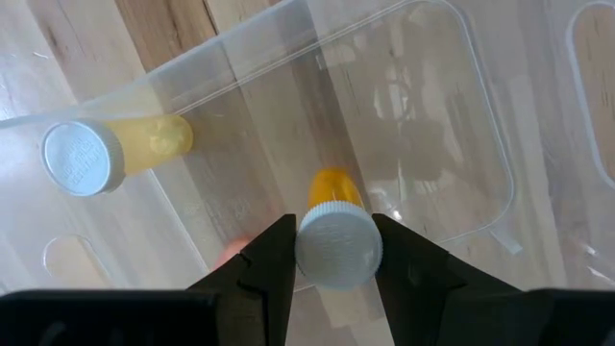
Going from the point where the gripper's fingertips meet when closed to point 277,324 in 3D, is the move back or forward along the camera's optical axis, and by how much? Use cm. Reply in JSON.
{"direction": "back", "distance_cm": 3.7}

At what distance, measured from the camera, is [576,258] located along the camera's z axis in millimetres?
163

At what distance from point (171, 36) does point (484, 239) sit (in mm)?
197

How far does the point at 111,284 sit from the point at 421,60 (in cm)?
23.2

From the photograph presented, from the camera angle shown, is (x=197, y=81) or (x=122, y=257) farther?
(x=122, y=257)

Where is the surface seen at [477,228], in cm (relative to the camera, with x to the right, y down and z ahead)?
(9.0, 2.8, 16.6)

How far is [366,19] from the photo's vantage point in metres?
0.145

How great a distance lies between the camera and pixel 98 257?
0.658 feet

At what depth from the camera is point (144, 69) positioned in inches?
6.50

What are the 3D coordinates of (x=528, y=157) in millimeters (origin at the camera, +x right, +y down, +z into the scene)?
(109, -9, 153)

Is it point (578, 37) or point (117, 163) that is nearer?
point (117, 163)

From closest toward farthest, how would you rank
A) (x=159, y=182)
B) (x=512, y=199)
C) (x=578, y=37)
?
(x=578, y=37)
(x=512, y=199)
(x=159, y=182)

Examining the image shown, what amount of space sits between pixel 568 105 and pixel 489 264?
8.9 cm

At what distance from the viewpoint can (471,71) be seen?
0.479 ft

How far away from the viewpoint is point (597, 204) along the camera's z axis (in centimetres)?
15.5

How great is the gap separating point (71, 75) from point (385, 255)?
0.622ft

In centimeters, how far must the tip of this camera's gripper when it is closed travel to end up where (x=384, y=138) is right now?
6.9

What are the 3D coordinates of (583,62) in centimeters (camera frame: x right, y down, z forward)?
(12.4, -5.1, 13.9)

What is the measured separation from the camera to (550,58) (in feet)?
0.459

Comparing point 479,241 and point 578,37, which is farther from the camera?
point 479,241

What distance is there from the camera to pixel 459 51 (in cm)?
14.4

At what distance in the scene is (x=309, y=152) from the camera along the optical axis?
167 mm

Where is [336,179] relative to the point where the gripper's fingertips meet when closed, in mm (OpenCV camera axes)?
(3, -17, 36)

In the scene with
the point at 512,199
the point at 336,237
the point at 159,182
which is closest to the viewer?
the point at 336,237

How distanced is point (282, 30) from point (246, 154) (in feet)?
0.216

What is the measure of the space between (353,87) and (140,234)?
0.155 meters

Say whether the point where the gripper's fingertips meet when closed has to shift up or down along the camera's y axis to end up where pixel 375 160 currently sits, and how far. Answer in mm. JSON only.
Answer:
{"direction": "up", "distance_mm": 27}
